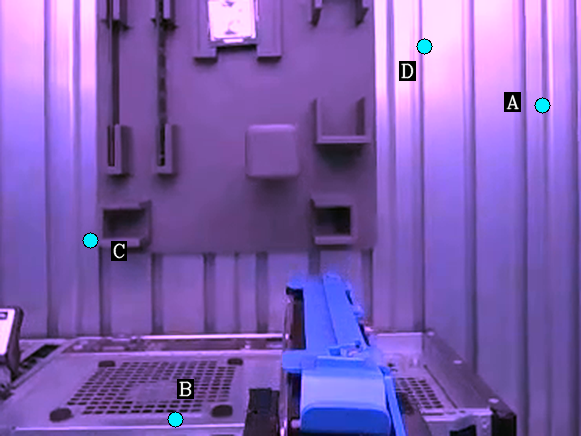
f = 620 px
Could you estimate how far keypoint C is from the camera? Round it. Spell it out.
forty-seven centimetres
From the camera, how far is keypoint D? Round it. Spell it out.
forty-six centimetres
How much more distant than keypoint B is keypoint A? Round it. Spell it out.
fifteen centimetres
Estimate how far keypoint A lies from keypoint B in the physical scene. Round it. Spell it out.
thirty-four centimetres
